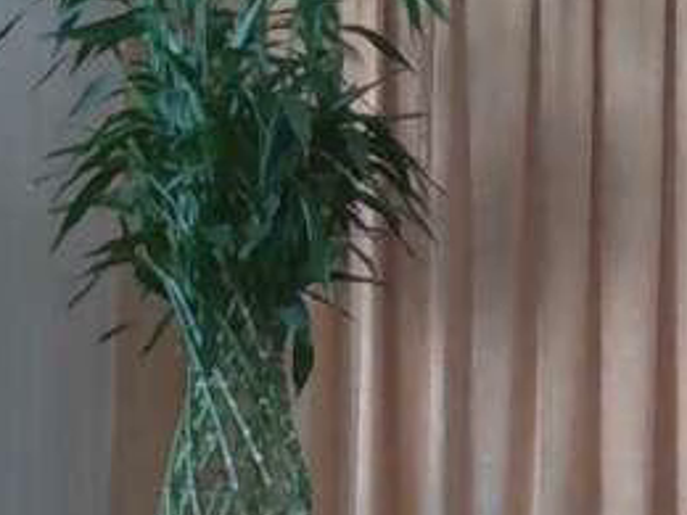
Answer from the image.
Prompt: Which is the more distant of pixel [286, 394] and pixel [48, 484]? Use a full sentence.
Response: Between pixel [286, 394] and pixel [48, 484], the more distant from the lens is pixel [48, 484].

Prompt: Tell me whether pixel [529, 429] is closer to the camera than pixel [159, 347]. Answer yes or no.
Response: yes

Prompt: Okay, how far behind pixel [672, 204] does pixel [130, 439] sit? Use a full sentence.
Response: The range offset of pixel [130, 439] beyond pixel [672, 204] is 1.7 feet.

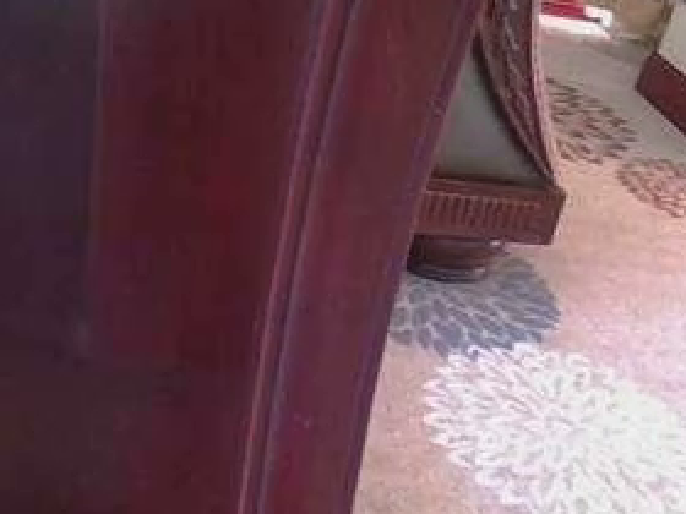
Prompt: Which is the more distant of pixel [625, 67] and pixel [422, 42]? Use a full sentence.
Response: Between pixel [625, 67] and pixel [422, 42], the more distant from the lens is pixel [625, 67].

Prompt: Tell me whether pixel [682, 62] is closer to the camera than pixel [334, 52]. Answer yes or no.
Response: no

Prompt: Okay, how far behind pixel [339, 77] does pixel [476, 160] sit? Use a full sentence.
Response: The range offset of pixel [476, 160] beyond pixel [339, 77] is 2.6 feet.

